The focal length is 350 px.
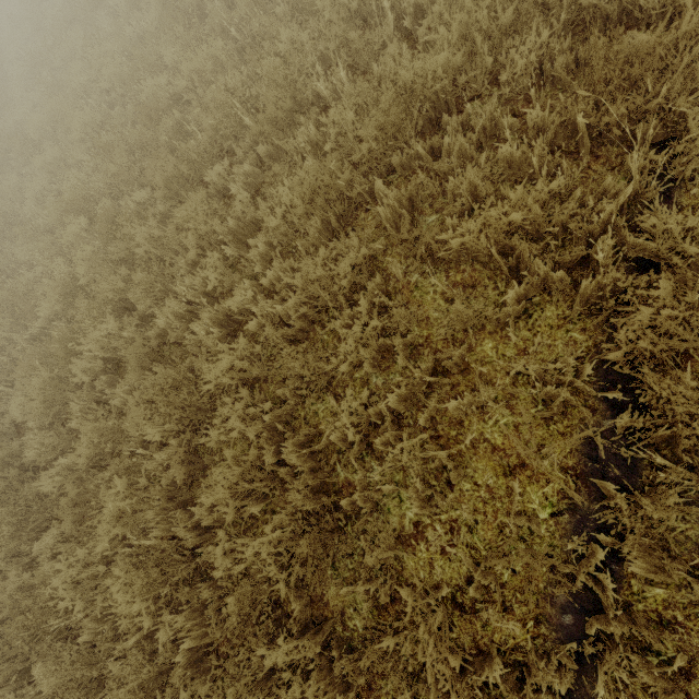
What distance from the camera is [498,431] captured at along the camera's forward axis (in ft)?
8.56

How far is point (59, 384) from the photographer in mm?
4938

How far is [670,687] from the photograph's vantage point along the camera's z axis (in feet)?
5.94

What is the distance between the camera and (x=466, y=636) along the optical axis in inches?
85.0

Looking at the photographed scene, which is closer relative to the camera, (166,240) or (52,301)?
(166,240)

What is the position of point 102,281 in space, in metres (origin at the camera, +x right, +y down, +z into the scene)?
(-3.44, -0.95, 4.86)

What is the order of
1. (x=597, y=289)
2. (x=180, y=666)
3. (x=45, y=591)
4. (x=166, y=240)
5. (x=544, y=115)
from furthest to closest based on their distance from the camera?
1. (x=166, y=240)
2. (x=45, y=591)
3. (x=180, y=666)
4. (x=544, y=115)
5. (x=597, y=289)

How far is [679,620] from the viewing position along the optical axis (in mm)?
1911

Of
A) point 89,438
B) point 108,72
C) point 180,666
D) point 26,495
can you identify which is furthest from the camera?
point 108,72

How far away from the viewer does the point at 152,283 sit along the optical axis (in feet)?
14.9

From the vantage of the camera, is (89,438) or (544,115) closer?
(544,115)

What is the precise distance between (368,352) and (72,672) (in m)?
4.33

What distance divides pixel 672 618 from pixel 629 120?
10.5 feet

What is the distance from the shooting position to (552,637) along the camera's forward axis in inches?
85.9

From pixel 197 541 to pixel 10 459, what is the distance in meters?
3.80

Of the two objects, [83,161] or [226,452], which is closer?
[226,452]

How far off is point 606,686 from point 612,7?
4846mm

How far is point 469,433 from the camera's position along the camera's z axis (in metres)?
2.53

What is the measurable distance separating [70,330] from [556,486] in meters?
6.03

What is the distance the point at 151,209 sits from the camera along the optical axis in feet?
16.4

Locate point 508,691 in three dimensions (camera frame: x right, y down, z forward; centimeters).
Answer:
(92, 199, 203)

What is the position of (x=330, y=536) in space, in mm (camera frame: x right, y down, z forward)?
(-149, 1464, 2732)

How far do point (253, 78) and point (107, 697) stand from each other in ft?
23.7
